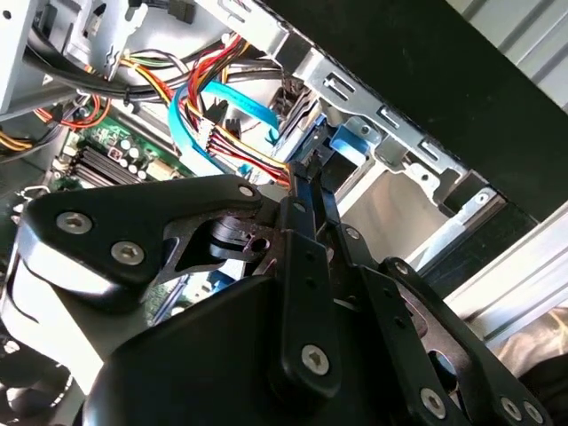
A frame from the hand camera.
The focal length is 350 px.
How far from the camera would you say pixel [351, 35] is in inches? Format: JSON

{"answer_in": 4.7}

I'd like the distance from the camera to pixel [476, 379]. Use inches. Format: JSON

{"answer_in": 3.5}

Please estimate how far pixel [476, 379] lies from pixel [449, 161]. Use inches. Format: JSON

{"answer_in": 3.4}

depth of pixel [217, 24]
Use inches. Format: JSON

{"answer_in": 10.8}

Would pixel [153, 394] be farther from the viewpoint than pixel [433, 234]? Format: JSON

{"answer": false}

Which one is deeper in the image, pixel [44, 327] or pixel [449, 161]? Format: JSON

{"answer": "pixel [449, 161]"}

